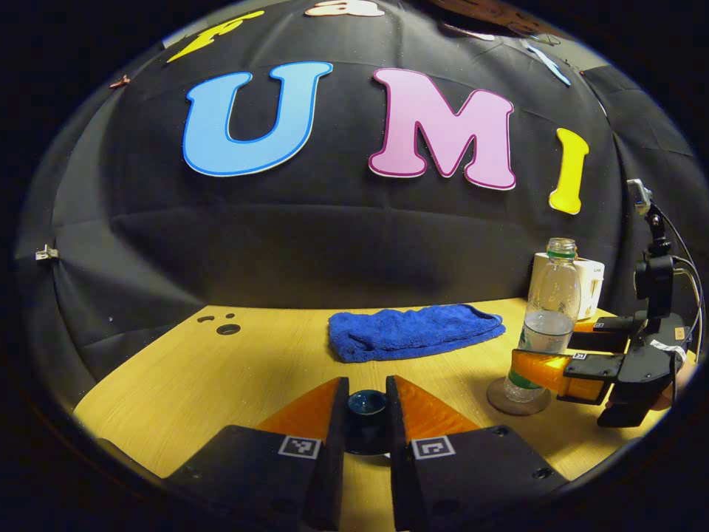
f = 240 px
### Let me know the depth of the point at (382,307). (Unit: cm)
56.8

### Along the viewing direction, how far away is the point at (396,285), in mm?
541

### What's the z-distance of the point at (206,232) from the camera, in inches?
17.8

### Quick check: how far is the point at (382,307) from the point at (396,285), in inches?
3.0

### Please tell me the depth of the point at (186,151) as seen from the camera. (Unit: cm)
34.5

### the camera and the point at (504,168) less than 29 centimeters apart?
No.

